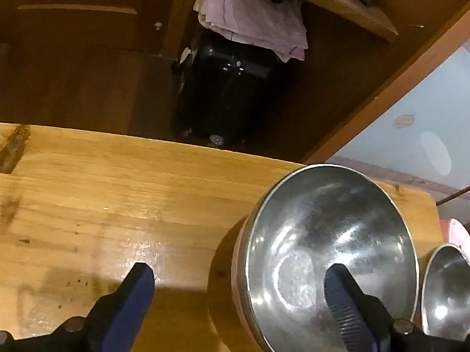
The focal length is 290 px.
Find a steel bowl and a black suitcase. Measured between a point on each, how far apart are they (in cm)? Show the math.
Steel bowl: at (324, 215), depth ≈ 17.1 cm
Black suitcase: at (226, 79), depth ≈ 69.8 cm
Offset across the image ≈ 32.1 cm
Depth offset = 69.8 - 17.1 = 52.7 cm
Distance = √(offset across the image² + depth offset²) = √(32.1² + 52.7²) = 61.7 cm
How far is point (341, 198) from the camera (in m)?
0.167
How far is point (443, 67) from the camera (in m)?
0.372
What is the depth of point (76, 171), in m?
0.173
